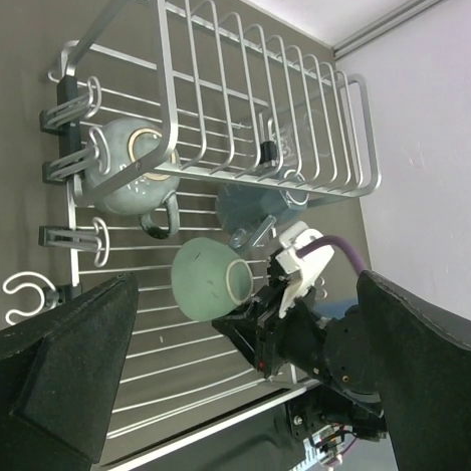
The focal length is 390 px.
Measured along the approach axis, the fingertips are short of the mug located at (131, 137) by 215 millimetres.
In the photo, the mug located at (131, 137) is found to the left of the gripper.
